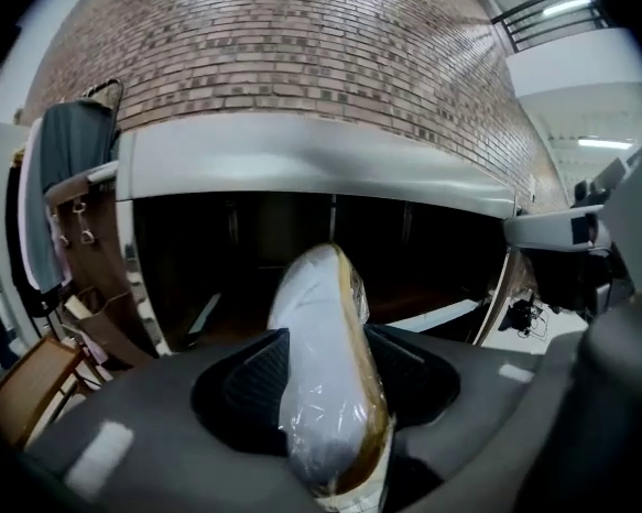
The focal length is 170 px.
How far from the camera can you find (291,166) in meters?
0.156

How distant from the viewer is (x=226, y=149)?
13.6 cm

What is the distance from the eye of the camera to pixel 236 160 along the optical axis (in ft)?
0.464

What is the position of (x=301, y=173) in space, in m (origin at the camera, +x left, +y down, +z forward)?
(0.021, -0.086, 0.160)

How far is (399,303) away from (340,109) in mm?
777

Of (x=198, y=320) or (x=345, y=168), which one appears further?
(x=198, y=320)

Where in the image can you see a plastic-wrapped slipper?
(324, 356)

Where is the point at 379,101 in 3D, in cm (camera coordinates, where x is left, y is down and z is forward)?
(-27.4, -72.5, 57.6)

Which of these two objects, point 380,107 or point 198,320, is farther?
point 380,107

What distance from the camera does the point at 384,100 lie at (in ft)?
1.892

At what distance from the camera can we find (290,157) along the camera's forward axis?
0.153m

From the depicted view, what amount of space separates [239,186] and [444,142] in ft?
3.701

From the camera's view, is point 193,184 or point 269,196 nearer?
point 193,184

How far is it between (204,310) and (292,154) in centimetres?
35.4

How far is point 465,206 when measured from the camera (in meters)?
0.220

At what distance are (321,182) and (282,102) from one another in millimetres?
661

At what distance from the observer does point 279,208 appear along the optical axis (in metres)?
0.568

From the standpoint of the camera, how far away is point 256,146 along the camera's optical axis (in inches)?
5.59
